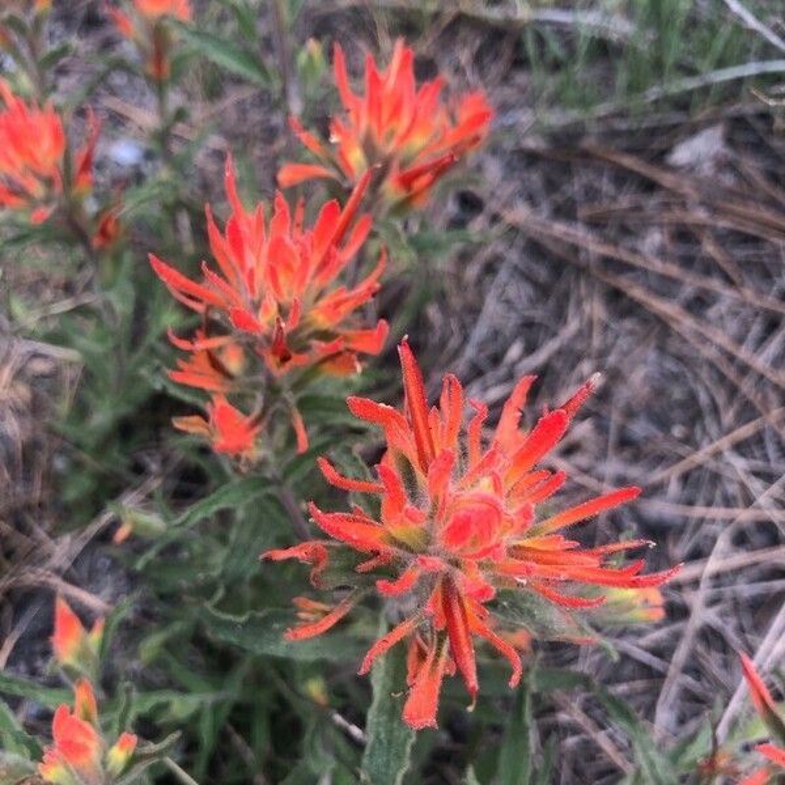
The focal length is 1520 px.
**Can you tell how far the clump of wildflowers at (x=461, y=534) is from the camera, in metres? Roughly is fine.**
Roughly 0.23 m

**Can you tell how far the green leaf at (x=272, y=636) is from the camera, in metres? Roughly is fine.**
Roughly 0.29 m

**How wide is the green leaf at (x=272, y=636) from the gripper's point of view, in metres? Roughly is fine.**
Roughly 0.01 m

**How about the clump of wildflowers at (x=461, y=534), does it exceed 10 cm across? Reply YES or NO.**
NO

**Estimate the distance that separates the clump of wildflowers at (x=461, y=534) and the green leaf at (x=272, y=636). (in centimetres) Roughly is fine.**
Roughly 7 cm

